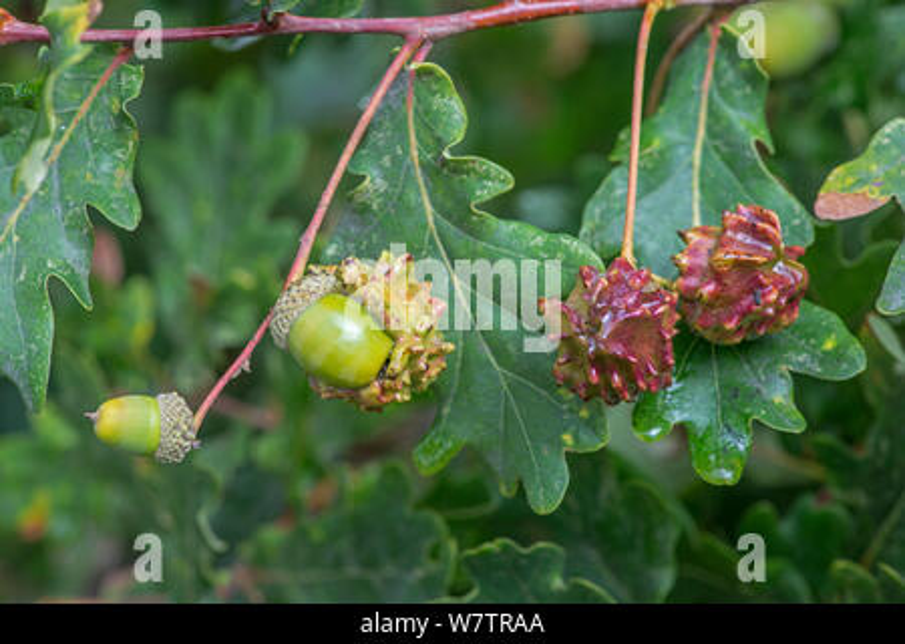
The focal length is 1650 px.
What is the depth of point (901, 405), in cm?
33.4
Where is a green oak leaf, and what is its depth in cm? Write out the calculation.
Pixel: (455, 234)
Edges: (395, 89), (552, 508)
Apparent span = sqrt((552 - 395)^2 + (508 - 89)^2) = 447 px
Actual span ≈ 8.0 cm
Distance from the camera = focal length * actual span / apparent span = 1650 * 8.0 / 447 = 29.5 cm
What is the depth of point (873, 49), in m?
0.389
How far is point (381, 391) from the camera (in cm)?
28.1
